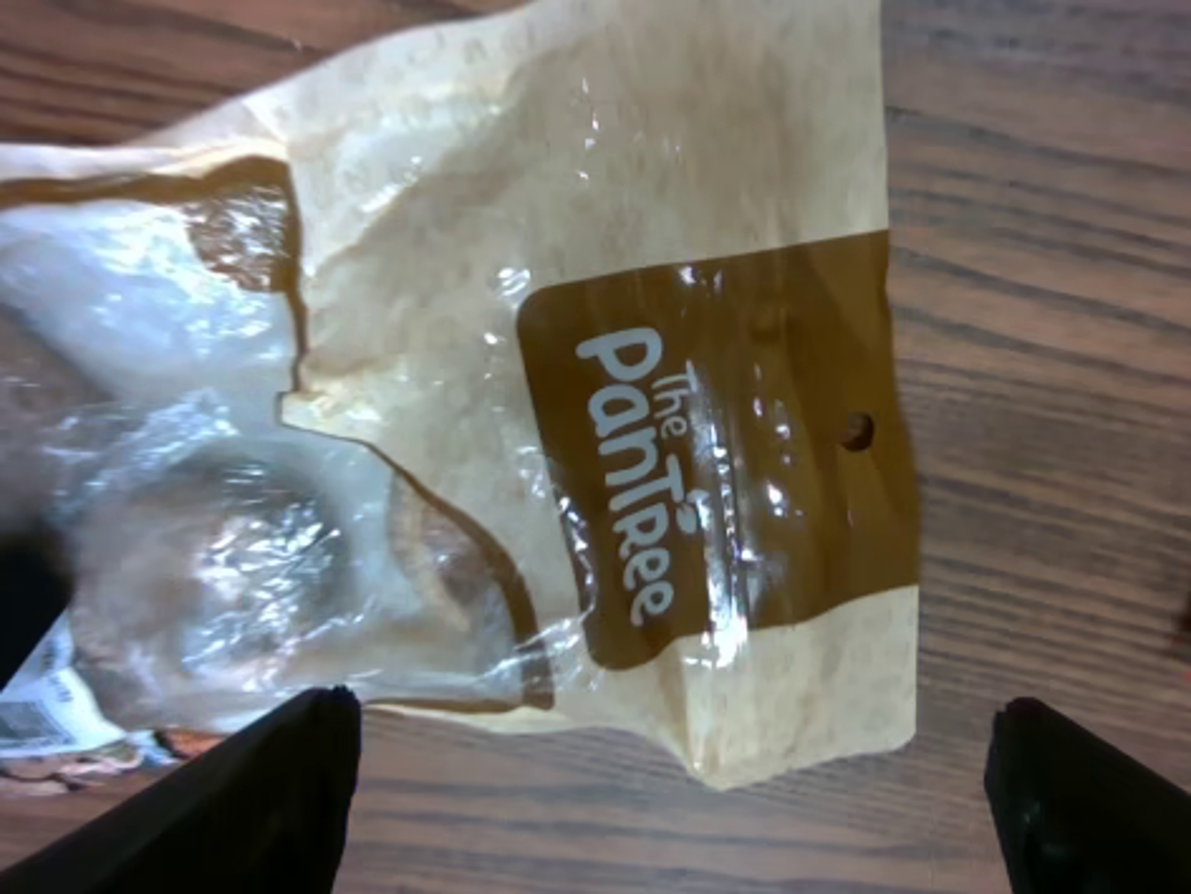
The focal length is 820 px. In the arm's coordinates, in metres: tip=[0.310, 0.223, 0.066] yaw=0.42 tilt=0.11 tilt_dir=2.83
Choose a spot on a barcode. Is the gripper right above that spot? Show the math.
Barcode: pixel (16, 726)
Spot straight below the gripper: (704, 524)
Gap right in the picture ≈ -0.142 m
Gap up in the picture ≈ -0.050 m
Picture right, in the arm's axes = (cos(yaw), sin(yaw)) = (cos(0.42), sin(0.42)) = (0.913, 0.408)
Picture up, in the arm's axes = (-sin(yaw), cos(yaw)) = (-0.408, 0.913)
Move = gap right × picture right + gap up × picture up = -0.142 × (0.913, 0.408) + (-0.050) × (-0.408, 0.913) = (-0.109, -0.104) m
New position = tip + move = (0.310, 0.223) + (-0.109, -0.104) = (0.201, 0.119) m
Length of the move = √((-0.109)² + (-0.104)²) = 0.151 m
Lined up (within 0.02 m)? 0.151 ≥ 0.02, so no
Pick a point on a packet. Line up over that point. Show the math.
Packet: pixel (465, 460)
Spot straight below the gripper: (704, 524)
Gap right in the picture ≈ -0.042 m
Gap up in the picture ≈ 0.011 m
Picture right, in the arm's axes = (cos(yaw), sin(yaw)) = (cos(0.42), sin(0.42)) = (0.913, 0.408)
Picture up, in the arm's axes = (-sin(yaw), cos(yaw)) = (-0.408, 0.913)
Move = gap right × picture right + gap up × picture up = -0.042 × (0.913, 0.408) + 0.011 × (-0.408, 0.913) = (-0.043, -0.007) m
New position = tip + move = (0.310, 0.223) + (-0.043, -0.007) = (0.267, 0.216) m
Length of the move = √((-0.043)² + (-0.007)²) = 0.044 m
Lined up to begin with (within 0.02 m)? 0.044 ≥ 0.02, so no
